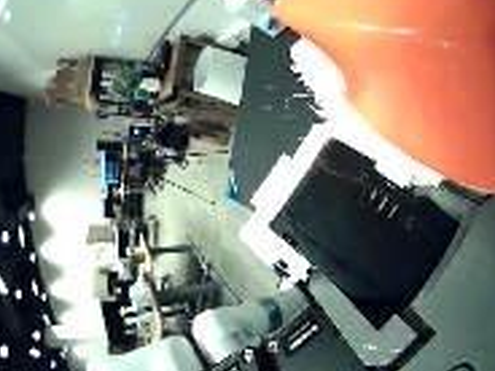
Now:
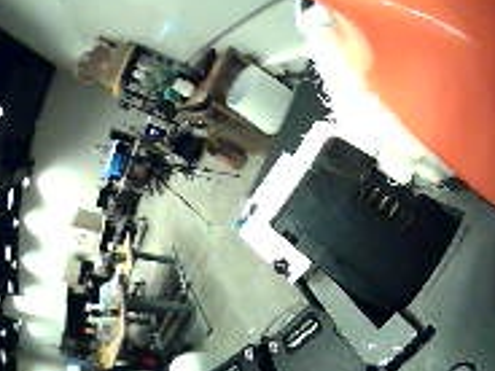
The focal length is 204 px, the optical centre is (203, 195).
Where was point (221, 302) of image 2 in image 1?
[243, 273]
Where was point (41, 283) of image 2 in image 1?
[74, 306]
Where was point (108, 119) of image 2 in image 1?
[91, 132]
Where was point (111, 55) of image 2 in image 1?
[74, 73]
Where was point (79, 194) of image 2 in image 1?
[85, 212]
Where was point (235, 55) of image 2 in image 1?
[188, 41]
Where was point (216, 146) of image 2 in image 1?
[199, 129]
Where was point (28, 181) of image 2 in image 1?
[33, 215]
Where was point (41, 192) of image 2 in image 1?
[49, 220]
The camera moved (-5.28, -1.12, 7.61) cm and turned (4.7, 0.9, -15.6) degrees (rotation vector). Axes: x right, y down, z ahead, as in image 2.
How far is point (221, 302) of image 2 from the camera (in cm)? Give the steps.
In image 1: (243, 273)
Lens distortion: too large to triangulate
Depth by eye ≈ 174.4 cm
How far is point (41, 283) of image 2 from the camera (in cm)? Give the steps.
In image 1: (74, 306)
Lens distortion: too large to triangulate
Depth by eye ≈ 527.5 cm
